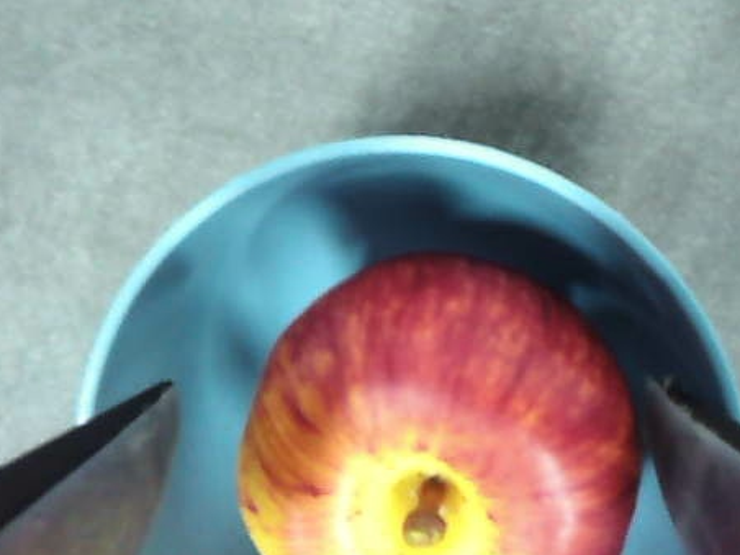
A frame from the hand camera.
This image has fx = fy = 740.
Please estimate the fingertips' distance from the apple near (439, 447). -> 1.6 cm
